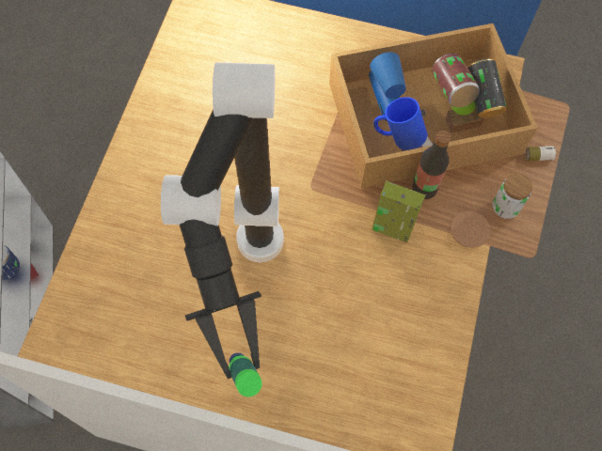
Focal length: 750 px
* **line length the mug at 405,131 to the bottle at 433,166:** 0.12 meters
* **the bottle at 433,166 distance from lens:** 1.61 meters
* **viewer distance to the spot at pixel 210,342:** 1.24 meters
